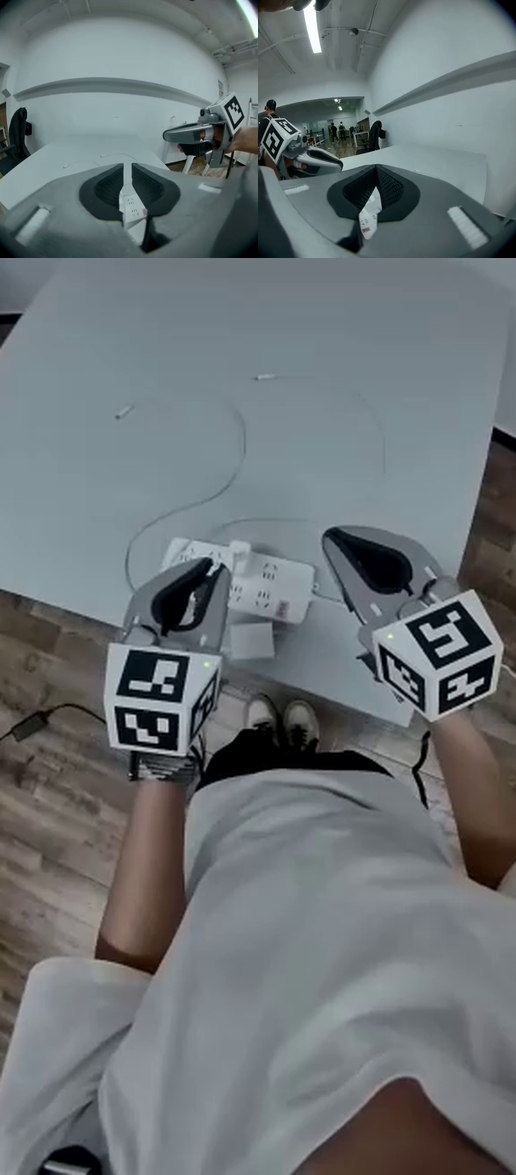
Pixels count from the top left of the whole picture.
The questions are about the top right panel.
### What distance is the point at (355, 78) from the camera at?
A) 178 cm
B) 250 cm
B

### What distance is the point at (330, 107) from the camera at?
A) 471 cm
B) 950 cm
C) 233 cm
D) 116 cm
A

### What distance is the point at (307, 121) from the camera at?
A) 387 cm
B) 660 cm
A

### What distance is the point at (370, 79) from the camera at?
A) 135 cm
B) 458 cm
C) 73 cm
D) 249 cm
D

### What distance is the point at (384, 71) from the camera at?
A) 71 cm
B) 153 cm
B

